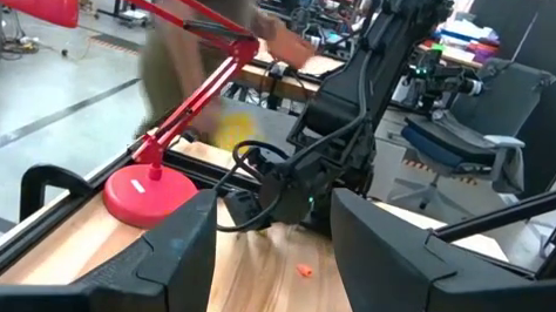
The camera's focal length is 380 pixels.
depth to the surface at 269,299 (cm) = 49.4
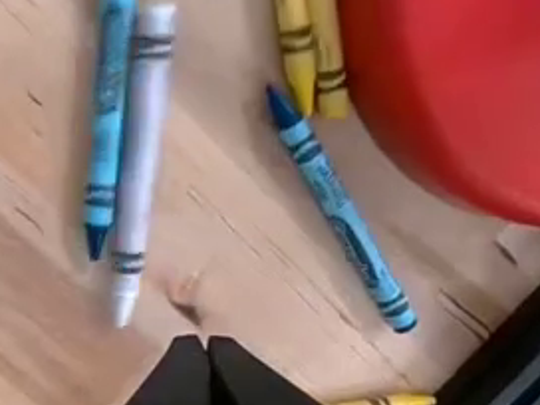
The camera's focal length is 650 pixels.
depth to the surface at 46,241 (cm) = 18.3
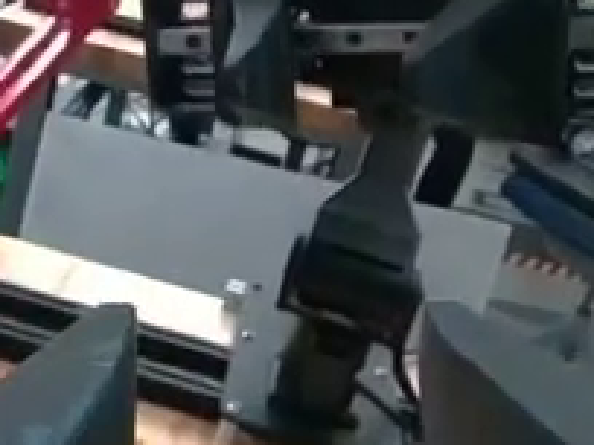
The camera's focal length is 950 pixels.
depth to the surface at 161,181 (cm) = 159.2
